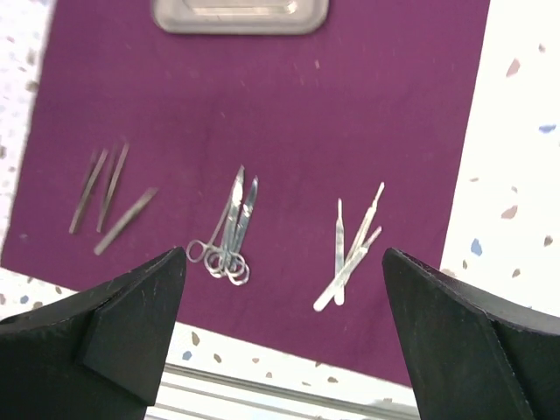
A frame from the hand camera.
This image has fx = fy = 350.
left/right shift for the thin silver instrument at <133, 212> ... 205 millimetres to the left
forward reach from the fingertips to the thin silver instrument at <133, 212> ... 216 millimetres
